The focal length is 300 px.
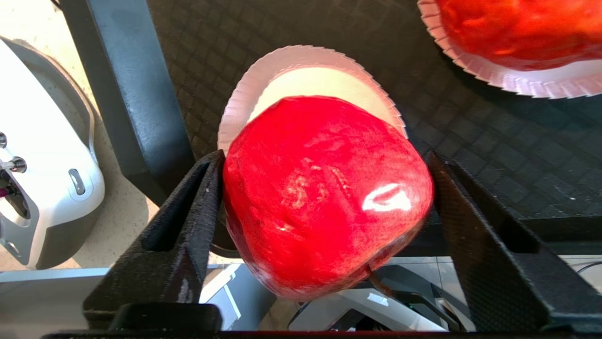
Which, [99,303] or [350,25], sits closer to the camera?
[99,303]

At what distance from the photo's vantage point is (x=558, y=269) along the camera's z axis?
0.228 ft

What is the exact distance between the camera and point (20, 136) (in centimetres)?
18.8

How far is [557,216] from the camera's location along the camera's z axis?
0.12m

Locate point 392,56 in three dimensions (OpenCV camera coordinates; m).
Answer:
(0.040, -0.051, 0.134)

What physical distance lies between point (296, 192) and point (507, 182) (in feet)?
0.33

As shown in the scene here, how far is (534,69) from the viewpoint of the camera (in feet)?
0.30

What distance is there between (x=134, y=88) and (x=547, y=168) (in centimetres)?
21.0

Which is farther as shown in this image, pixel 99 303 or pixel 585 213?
pixel 585 213

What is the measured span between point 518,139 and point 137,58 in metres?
0.20

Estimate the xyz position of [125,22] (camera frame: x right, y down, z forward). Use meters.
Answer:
(-0.101, -0.085, 0.174)

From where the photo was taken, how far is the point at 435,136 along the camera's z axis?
13.6 centimetres

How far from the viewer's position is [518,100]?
12.0cm

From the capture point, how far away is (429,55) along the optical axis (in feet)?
0.42

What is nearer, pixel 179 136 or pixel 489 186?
pixel 489 186

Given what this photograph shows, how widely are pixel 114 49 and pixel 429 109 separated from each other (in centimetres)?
17.1

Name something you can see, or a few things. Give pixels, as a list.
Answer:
- round orange-red fruit [517,28]
- white fluted paper plate [301,70]
- shiny red apple [325,197]

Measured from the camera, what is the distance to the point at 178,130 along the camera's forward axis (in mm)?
194
